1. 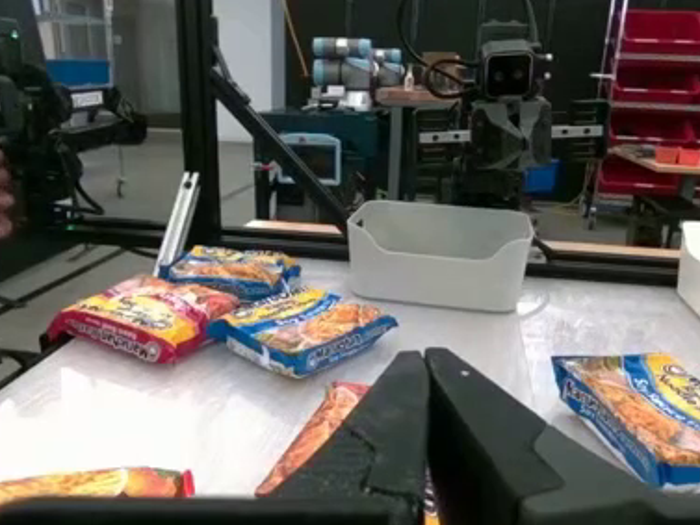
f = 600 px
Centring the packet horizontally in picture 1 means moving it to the left.
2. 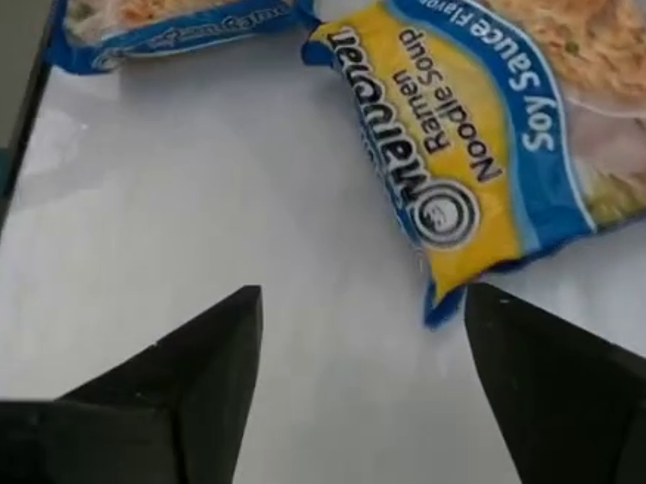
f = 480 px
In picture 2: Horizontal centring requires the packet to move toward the left.
